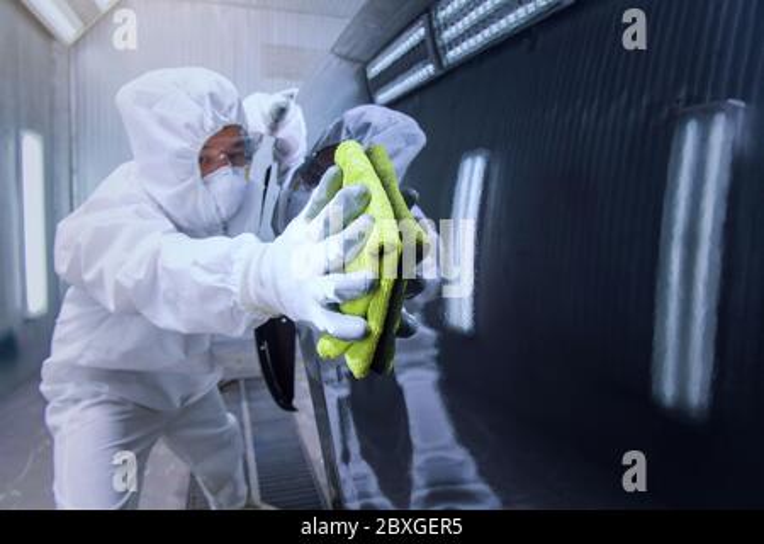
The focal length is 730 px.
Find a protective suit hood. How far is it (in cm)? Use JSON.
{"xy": [179, 138], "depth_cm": 125.3}
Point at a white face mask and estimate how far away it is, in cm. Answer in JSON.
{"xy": [226, 189], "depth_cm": 129.8}
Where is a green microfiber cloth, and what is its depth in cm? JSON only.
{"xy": [374, 257], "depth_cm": 96.7}
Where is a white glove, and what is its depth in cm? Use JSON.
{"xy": [316, 262], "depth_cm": 101.2}
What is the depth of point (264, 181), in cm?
138.9
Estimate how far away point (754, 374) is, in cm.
117.9
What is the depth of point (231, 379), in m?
1.595
